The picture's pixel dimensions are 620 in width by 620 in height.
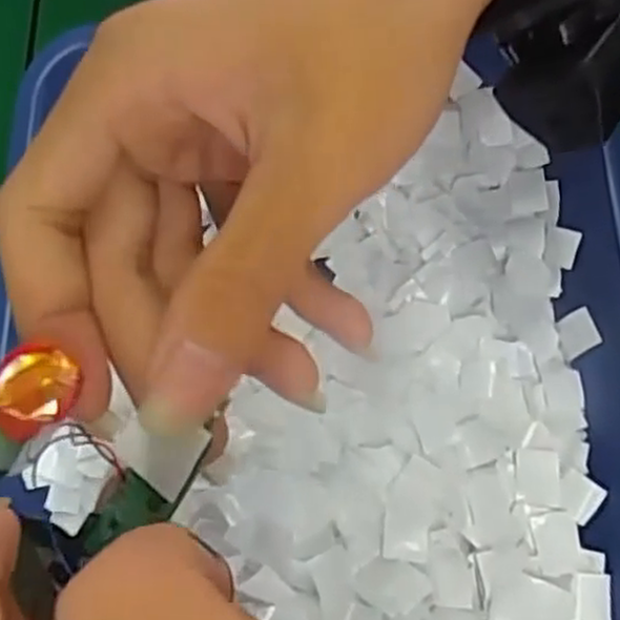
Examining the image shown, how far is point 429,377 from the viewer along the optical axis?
0.302 meters

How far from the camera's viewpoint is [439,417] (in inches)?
11.65

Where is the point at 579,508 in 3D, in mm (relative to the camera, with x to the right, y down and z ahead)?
(97, 69, 293)

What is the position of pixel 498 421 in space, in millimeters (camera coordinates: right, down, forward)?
(71, 40, 301)

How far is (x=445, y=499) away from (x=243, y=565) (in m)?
0.076

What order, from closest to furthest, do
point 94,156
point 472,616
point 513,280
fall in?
point 94,156 → point 472,616 → point 513,280

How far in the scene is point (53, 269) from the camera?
0.156 meters

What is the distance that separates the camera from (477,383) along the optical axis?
0.303 m

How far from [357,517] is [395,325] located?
0.072m

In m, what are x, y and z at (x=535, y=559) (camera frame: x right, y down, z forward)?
(0.081, 0.087, 0.295)

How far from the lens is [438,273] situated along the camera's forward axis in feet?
1.021

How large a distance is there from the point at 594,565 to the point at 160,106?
234mm

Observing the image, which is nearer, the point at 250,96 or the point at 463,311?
the point at 250,96

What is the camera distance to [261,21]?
14.9 cm

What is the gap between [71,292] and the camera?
15.9 cm

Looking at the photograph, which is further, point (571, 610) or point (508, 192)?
point (508, 192)

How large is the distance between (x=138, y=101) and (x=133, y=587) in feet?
0.286

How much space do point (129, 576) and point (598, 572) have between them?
226 millimetres

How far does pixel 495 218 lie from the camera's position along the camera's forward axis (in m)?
0.321

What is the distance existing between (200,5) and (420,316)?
0.187 metres

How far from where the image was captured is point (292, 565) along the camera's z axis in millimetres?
282

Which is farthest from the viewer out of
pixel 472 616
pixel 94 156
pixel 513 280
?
pixel 513 280
